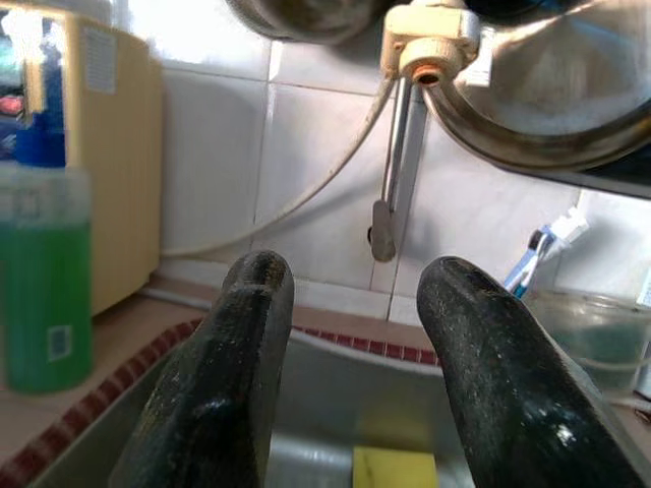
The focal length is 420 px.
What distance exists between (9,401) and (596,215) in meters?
0.604

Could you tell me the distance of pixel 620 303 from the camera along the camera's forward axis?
18.00 inches

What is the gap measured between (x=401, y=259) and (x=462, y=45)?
0.958 ft

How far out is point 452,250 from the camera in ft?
1.665

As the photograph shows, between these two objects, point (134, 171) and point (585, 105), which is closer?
point (585, 105)

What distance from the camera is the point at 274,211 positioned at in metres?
0.524

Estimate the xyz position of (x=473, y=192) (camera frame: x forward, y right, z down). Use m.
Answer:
(0.488, 0.175, -0.059)

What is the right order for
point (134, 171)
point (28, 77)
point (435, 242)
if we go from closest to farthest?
point (28, 77), point (134, 171), point (435, 242)

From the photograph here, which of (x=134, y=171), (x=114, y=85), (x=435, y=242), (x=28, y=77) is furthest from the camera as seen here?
(x=435, y=242)

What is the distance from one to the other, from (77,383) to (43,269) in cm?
10.4

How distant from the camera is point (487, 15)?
390mm

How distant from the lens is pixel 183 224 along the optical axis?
54.0 cm

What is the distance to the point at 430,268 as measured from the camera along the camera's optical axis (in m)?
0.102

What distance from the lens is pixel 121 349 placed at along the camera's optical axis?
15.26 inches

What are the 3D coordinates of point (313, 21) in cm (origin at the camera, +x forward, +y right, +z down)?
(38.9, -1.4, -21.1)

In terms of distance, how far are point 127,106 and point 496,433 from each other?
1.442 ft

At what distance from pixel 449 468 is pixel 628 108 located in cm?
42.2

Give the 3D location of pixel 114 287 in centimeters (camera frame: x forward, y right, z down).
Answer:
(42.0, -22.2, 4.7)

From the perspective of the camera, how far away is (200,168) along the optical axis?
0.522m

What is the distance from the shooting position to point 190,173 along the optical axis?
1.720 ft

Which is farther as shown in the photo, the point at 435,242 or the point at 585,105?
the point at 435,242

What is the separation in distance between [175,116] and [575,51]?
44.3cm

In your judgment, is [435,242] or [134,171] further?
[435,242]
